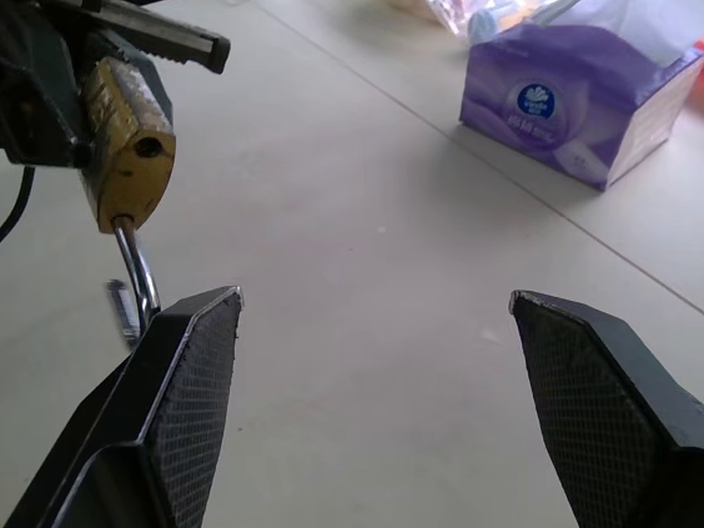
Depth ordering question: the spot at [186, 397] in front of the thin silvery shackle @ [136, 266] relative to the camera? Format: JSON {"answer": true}
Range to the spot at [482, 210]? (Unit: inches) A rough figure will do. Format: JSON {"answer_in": 13}
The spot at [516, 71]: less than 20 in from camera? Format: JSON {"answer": true}
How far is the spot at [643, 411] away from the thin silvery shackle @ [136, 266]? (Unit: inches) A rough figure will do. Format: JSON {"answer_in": 5}
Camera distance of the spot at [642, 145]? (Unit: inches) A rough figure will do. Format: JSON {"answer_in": 13}
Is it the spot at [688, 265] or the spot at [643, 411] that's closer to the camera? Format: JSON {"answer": "spot at [643, 411]"}
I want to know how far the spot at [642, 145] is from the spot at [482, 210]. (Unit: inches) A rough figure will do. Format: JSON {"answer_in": 4}
